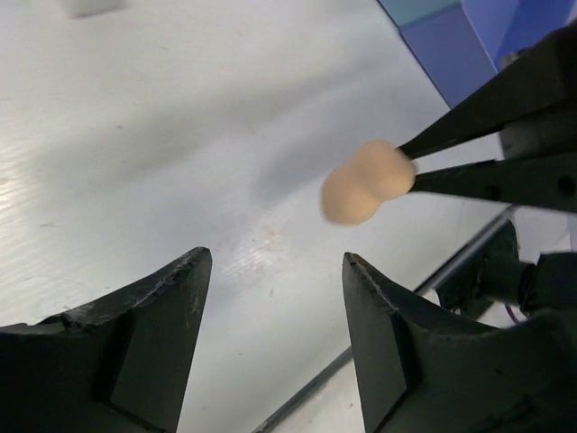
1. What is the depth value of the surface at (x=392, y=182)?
Around 170 mm.
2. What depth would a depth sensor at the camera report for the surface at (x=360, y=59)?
347 mm.
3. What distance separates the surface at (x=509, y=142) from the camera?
That's 174 mm.
